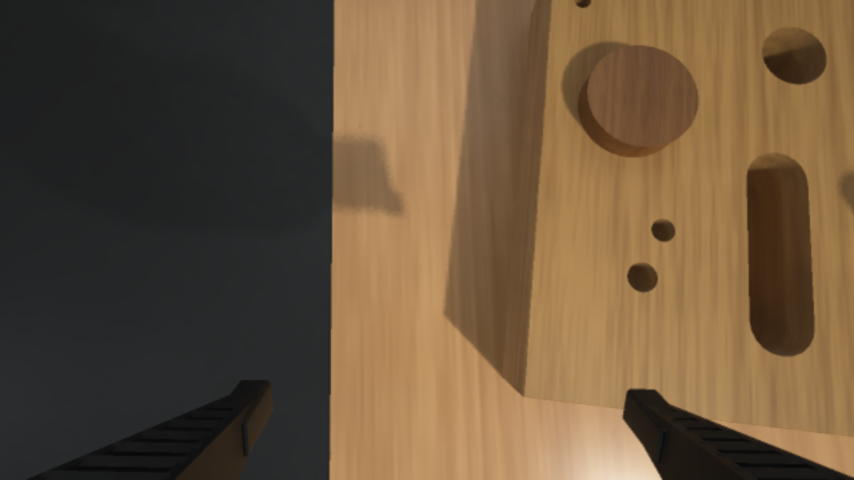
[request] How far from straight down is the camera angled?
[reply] 10 degrees
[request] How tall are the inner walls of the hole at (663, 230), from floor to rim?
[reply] 11 mm
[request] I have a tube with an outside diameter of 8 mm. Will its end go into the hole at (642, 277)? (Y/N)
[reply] Y
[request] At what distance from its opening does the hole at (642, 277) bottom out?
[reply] 12 mm
